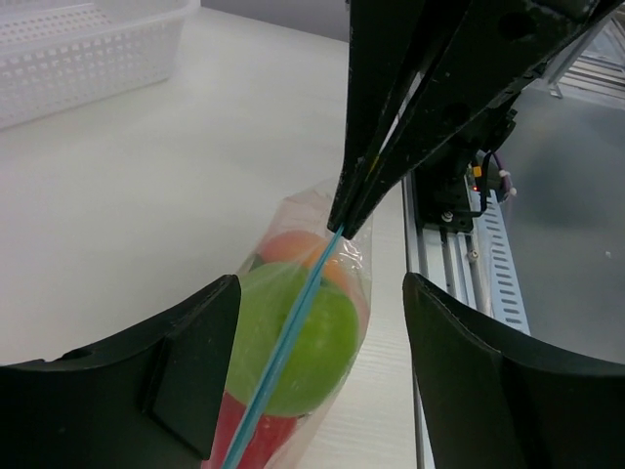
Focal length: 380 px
range offset pixel (520, 173) behind pixel (551, 436): 19 in.
range offset pixel (197, 30) behind pixel (511, 51): 19 in.
range offset pixel (73, 179) behind pixel (3, 300): 3 in.
